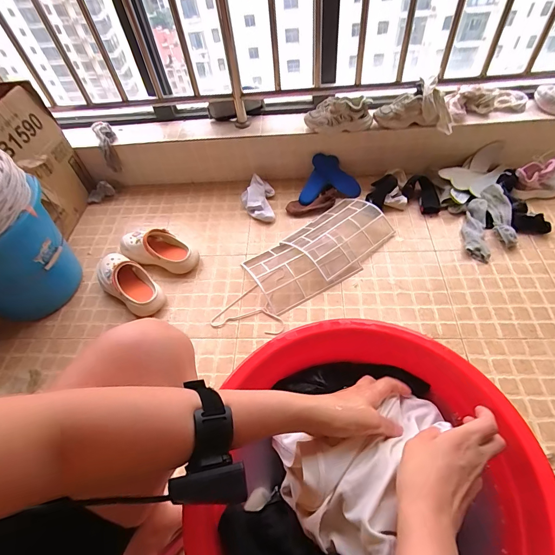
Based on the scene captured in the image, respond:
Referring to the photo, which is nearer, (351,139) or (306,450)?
(306,450)

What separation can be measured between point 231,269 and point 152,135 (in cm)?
58.8

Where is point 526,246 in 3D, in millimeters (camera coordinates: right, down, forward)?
(766, -96, 1042)

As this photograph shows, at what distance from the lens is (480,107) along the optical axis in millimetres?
1145

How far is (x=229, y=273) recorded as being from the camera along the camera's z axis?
111.7 centimetres

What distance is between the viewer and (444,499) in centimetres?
30.0

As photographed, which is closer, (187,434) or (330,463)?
(187,434)

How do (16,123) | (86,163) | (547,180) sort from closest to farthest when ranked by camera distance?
(16,123)
(547,180)
(86,163)

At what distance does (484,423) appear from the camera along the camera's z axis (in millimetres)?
352

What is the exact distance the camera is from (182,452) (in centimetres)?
31.3

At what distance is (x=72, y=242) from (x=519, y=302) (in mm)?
1438

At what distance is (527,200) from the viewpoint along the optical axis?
3.726 ft

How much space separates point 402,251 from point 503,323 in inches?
13.64

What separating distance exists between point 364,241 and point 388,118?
0.425 m

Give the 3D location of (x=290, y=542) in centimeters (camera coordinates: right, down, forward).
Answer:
(1.4, 28.2, 36.1)

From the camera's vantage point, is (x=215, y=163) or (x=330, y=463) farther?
(x=215, y=163)

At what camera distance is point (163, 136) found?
3.974 ft

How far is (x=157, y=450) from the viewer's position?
0.993 ft

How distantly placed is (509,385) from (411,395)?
0.520 meters

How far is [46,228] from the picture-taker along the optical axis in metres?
0.913

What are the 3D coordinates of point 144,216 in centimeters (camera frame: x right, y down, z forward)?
(-50.2, -23.0, 128.1)

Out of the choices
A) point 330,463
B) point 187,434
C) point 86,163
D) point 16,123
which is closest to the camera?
point 187,434

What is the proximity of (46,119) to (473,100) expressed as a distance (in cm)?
142.2
